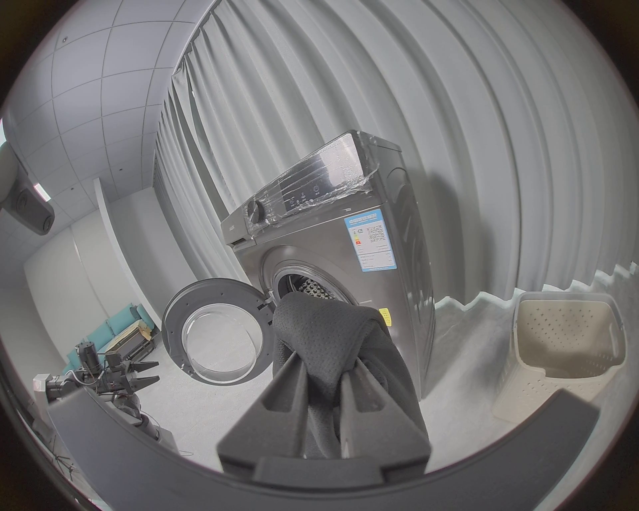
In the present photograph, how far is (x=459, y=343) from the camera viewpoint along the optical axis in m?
0.608

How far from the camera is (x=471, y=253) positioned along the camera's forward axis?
65.2 cm

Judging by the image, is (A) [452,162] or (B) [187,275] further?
(B) [187,275]

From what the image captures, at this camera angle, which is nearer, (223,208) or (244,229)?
(244,229)

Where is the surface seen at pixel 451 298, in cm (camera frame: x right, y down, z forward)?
(75.7, 25.4, 84.0)

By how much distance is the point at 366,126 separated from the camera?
0.664 metres

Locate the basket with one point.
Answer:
[566, 346]

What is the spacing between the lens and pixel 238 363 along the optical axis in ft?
1.933

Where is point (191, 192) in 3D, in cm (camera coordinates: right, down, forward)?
(-142.9, -69.6, 157.6)

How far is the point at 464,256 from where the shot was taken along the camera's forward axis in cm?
66.2

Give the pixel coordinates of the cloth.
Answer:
(326, 333)

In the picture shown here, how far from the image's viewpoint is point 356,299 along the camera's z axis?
1.296 feet

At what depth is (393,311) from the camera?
34.2cm

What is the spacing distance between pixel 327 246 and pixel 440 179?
0.642 m

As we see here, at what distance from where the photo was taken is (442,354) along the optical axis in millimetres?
608

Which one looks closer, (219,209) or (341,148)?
(341,148)

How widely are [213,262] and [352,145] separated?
2.404 meters

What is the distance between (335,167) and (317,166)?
0.039 m

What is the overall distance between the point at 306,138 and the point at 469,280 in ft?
3.682
